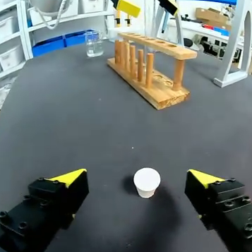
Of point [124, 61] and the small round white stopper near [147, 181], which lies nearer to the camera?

The small round white stopper near [147, 181].

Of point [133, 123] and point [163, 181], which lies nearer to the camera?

Point [163, 181].

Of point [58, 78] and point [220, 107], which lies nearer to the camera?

Point [220, 107].

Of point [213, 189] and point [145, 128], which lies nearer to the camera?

Point [213, 189].

